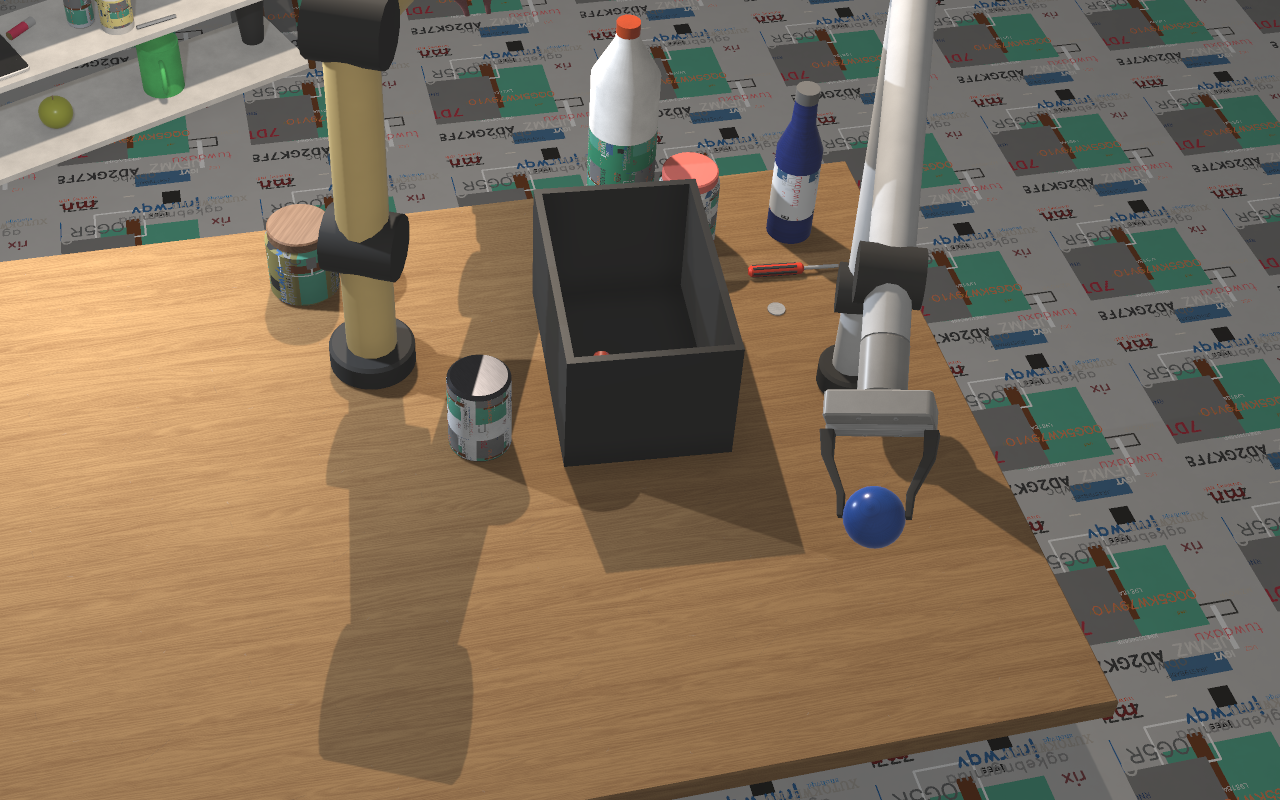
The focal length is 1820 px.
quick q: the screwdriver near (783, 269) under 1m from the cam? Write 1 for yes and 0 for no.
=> 0
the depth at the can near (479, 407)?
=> approx. 2.0m
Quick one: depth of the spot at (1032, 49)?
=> approx. 4.1m
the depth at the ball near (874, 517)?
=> approx. 1.6m
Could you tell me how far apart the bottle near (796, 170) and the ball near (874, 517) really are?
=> approx. 0.8m
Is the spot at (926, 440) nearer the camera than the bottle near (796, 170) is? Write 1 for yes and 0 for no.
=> 1
